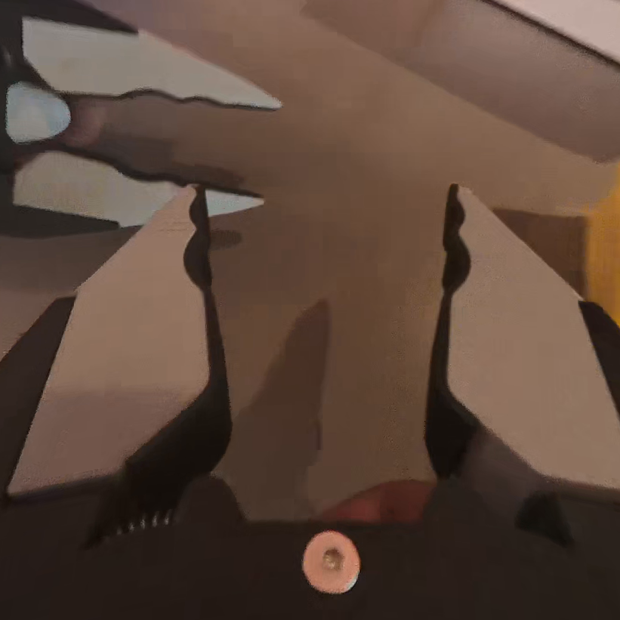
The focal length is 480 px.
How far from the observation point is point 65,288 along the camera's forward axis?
0.272 m

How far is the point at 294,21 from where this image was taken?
295 millimetres

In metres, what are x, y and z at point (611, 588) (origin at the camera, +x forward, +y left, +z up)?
(0.052, -0.031, -0.027)

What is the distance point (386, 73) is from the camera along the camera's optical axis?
28.2 centimetres

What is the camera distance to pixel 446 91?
27.5 centimetres

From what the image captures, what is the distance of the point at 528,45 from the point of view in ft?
0.908

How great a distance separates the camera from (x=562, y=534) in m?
0.061

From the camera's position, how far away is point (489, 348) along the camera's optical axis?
0.080 meters

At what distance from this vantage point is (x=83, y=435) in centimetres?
7.1

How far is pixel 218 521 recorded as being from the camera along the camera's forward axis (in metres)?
0.061
